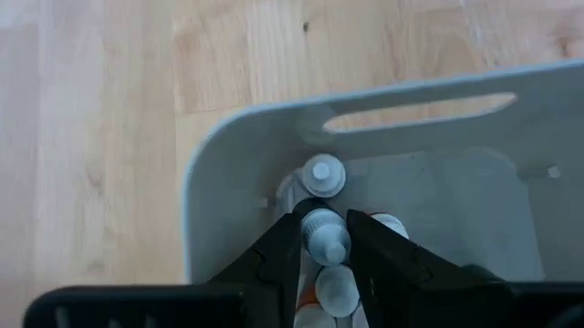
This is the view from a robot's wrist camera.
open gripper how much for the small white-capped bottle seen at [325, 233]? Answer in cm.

Approximately 1.3 centimetres.

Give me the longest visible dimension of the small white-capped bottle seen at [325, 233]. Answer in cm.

Approximately 1.8 centimetres.

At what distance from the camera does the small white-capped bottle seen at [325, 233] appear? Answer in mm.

Approximately 88 millimetres.

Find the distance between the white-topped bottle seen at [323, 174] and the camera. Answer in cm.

Approximately 10.8 centimetres.

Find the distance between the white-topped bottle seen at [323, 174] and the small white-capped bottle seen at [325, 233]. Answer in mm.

Approximately 26 millimetres.

